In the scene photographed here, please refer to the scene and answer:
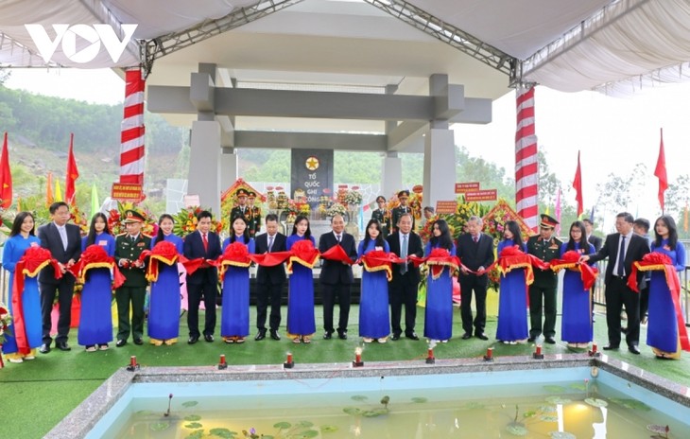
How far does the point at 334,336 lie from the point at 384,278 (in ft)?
2.93

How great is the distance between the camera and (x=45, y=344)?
4426 mm

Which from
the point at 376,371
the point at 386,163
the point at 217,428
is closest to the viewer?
the point at 217,428

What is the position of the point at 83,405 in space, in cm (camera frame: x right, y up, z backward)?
(-159, -113, -294)

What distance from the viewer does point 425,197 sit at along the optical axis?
1042cm

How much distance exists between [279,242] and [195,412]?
6.84 ft

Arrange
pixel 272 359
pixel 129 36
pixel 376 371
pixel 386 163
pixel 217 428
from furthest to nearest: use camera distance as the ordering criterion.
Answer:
pixel 386 163
pixel 129 36
pixel 272 359
pixel 376 371
pixel 217 428

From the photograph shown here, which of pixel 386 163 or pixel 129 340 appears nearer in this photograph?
pixel 129 340

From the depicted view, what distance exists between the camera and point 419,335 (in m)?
5.30

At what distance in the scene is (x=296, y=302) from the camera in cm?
484

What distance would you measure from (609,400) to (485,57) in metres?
6.83

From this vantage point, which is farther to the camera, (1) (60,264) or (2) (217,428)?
(1) (60,264)

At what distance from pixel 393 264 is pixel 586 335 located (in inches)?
78.6

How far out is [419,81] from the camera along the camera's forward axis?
11.7 meters

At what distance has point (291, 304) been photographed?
4855 millimetres

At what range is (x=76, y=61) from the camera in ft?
23.1

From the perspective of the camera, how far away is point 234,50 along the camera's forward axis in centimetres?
903

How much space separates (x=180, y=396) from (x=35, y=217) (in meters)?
3.43

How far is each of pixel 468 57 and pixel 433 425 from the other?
788cm

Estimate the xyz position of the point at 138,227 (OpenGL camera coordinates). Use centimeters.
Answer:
(-202, -8, -473)

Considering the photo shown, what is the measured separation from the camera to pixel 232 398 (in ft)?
11.4

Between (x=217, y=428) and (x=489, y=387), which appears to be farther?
(x=489, y=387)

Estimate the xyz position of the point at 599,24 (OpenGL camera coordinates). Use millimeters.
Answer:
(3383, 2592, -6422)
